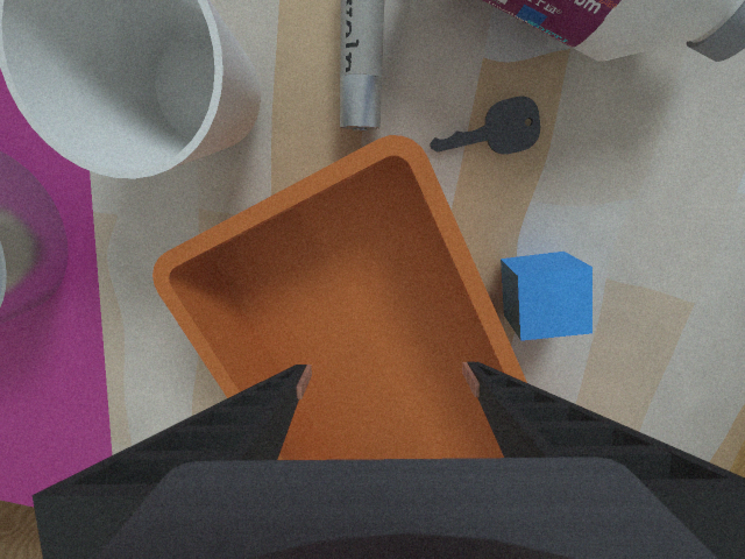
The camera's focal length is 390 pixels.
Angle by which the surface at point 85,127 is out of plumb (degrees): 10
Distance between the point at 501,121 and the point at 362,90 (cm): 7.4
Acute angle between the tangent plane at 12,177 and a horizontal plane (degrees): 86
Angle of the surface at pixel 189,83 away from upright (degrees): 90
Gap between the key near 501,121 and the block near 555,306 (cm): 5.8
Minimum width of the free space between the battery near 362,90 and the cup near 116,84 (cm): 4.3
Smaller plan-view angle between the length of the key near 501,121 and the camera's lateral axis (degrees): 13
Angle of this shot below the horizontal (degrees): 73
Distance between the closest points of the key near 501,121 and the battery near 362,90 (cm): 2.8
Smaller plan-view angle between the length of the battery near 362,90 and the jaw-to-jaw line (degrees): 87
